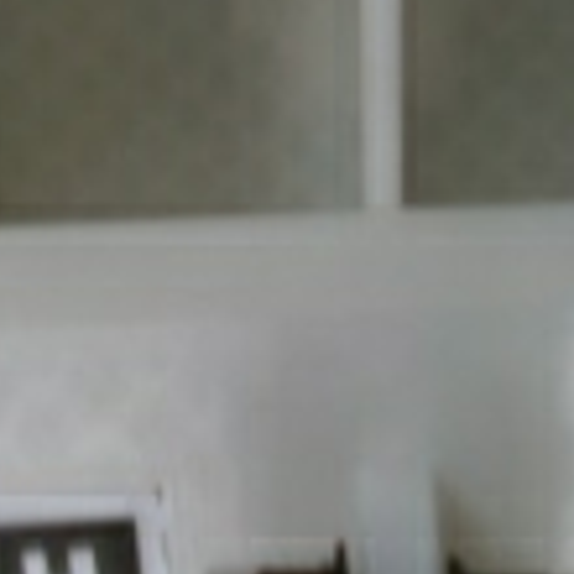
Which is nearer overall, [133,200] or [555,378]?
[555,378]

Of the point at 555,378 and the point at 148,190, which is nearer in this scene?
the point at 555,378

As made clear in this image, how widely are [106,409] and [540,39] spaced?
8.3cm

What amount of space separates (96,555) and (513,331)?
0.038m

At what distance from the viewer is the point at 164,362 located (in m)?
0.070

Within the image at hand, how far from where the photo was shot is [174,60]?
112 mm

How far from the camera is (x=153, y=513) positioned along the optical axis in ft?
0.243

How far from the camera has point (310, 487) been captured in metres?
0.072

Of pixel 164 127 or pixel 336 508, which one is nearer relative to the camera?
pixel 336 508

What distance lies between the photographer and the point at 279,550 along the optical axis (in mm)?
75

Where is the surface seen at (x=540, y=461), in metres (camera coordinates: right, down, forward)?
(0.022, 0.008, 0.070)

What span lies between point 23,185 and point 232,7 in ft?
0.110

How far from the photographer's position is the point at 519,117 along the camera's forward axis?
130mm

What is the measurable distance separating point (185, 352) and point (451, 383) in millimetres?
22

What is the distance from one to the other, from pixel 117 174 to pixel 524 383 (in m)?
0.067

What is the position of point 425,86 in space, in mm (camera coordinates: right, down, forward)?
(22, -18, 130)

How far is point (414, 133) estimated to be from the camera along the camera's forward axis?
132 millimetres

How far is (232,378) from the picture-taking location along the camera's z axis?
7.0 cm

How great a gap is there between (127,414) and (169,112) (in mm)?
48

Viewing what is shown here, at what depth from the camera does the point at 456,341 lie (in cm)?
6.7

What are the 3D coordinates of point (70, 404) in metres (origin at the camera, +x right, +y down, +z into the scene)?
(-0.018, 0.005, 0.071)
